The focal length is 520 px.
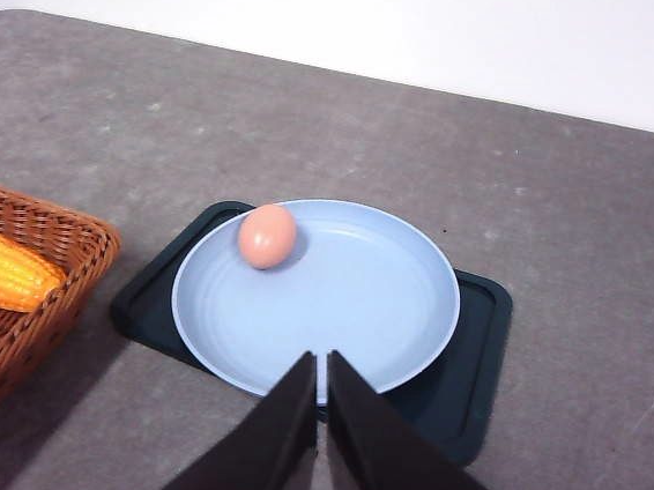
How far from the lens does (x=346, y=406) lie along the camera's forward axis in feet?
0.31

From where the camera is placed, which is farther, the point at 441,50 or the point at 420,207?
the point at 441,50

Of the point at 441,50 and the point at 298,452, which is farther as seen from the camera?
the point at 441,50

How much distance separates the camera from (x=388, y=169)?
0.55 metres

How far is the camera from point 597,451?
31.9cm

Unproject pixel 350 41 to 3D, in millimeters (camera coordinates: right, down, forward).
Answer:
(32, -278, 713)

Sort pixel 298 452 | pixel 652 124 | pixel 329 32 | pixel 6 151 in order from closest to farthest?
pixel 298 452 → pixel 6 151 → pixel 652 124 → pixel 329 32

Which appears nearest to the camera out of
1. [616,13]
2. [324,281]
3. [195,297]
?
[195,297]

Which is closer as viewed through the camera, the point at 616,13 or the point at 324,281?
the point at 324,281

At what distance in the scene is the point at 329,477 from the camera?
298 millimetres

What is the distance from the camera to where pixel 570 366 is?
366mm

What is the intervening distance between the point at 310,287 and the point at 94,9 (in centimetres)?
69.1

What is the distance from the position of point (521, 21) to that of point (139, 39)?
1.782 feet

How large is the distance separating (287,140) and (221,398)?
330mm

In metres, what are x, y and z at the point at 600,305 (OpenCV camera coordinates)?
(0.212, 0.047, 0.412)

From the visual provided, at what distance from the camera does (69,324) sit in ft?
1.15

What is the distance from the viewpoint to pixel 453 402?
1.094 ft

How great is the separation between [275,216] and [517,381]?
0.21 metres

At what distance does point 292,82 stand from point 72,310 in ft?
1.51

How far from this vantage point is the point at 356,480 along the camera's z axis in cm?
7.8

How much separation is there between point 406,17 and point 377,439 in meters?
0.68

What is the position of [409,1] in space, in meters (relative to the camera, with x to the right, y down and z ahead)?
(0.103, -0.305, 0.657)

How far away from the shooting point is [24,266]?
34.0cm
